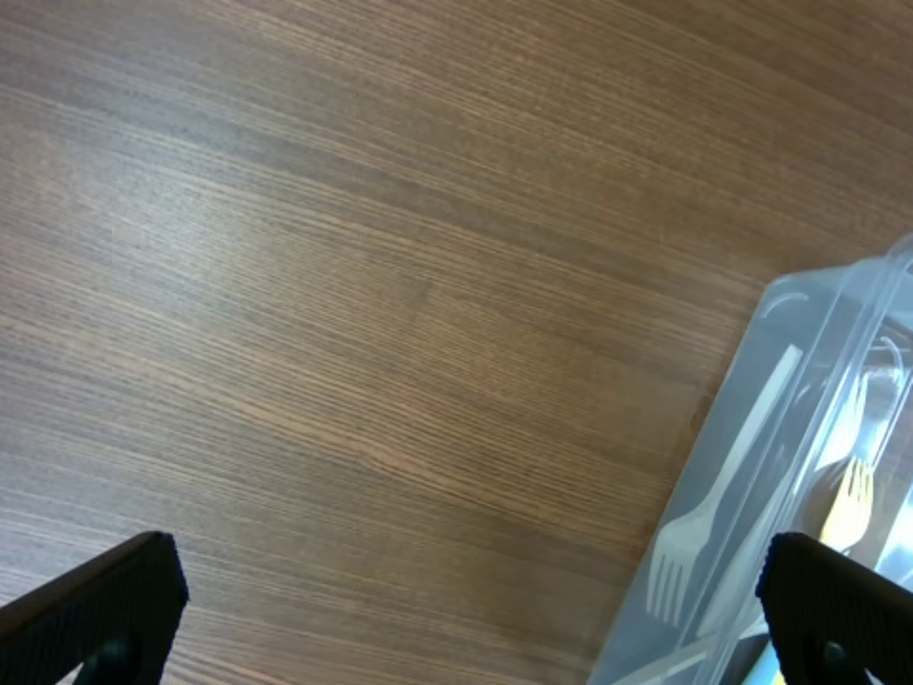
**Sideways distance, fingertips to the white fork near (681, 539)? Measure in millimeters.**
114 mm to the right.

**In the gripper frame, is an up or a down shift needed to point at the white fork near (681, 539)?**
Down.

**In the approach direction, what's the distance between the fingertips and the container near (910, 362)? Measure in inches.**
~9.7 in.

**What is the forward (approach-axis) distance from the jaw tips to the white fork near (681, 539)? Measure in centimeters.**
~19.3 cm.

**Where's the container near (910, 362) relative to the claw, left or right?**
Right.

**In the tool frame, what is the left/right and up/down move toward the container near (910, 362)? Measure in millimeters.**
251 mm to the right; 94 mm down.

